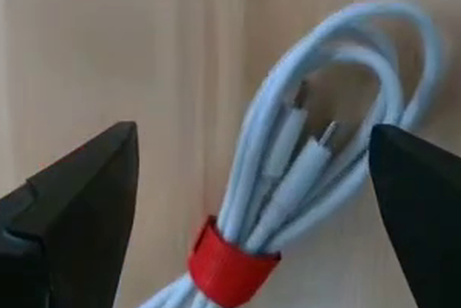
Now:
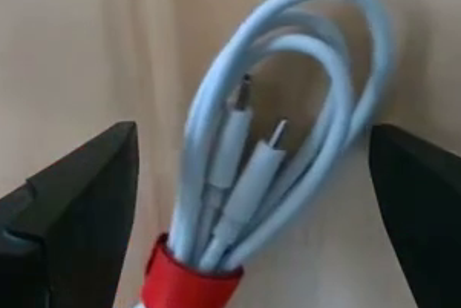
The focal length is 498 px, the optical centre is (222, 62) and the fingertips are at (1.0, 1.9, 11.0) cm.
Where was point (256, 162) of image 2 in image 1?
[305, 157]
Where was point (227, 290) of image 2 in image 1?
[265, 271]
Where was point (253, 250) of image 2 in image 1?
[293, 237]
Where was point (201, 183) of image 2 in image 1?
[255, 172]
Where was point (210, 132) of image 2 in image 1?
[268, 127]
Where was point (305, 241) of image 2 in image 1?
[341, 232]
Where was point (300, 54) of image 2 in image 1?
[357, 64]
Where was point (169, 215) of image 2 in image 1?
[219, 200]
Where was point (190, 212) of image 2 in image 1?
[241, 197]
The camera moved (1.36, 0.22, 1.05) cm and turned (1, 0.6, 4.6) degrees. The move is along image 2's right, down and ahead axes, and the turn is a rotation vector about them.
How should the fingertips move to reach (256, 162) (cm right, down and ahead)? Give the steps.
Same point in image 1: (305, 157)
Lens distortion: small
With the camera's turn undone = (305, 157) rotated by (-1, -0.6, -4.6) degrees = (308, 159)
Disparity in x = 308 - 256 = 52 px
Pixels from centre = 308 - 222 = 86 px
Depth = (focal length · move right - pixels from centre · move ahead) / disparity = (498 · 1.36 - 86 · 1.05) / 52 = (677.28 - 90.3) / 52 = 586.98 / 52 = 11.3 cm
Right of the camera = (x - centre x) · depth / focal length = (256 - 222) · 11.3 / 498 = 0.8 cm
Down from the camera = (y - centre y) · depth / focal length = (162 - 62) · 11.3 / 498 = 2.3 cm
Offset = (right, down, depth) - fingertips = (0.8, 2.3, 11.3) - (1.0, 1.9, 11.0) = (-0.2, 0.4, 0.3) cm
Between the fingers? yes
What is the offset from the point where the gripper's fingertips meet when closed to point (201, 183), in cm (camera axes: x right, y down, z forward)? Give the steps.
Same point in image 1: (255, 172)
Lens distortion: small
With the camera's turn undone = (255, 172) rotated by (-1, -0.6, -4.6) degrees = (259, 178)
Disparity in x = 259 - 201 = 58 px
Pixels from centre = 259 - 222 = 37 px
Depth = (focal length · move right - pixels from centre · move ahead) / disparity = (498 · 1.36 - 37 · 1.05) / 58 = (677.28 - 38.85) / 58 = 638.43 / 58 = 11.0 cm
Right of the camera = (x - centre x) · depth / focal length = (201 - 222) · 11.0 / 498 = -0.5 cm
Down from the camera = (y - centre y) · depth / focal length = (183 - 62) · 11.0 / 498 = 2.7 cm
Offset = (right, down, depth) - fingertips = (-0.5, 2.7, 11.0) - (1.0, 1.9, 11.0) = (-1.5, 0.8, 0.0) cm
Between the fingers? yes
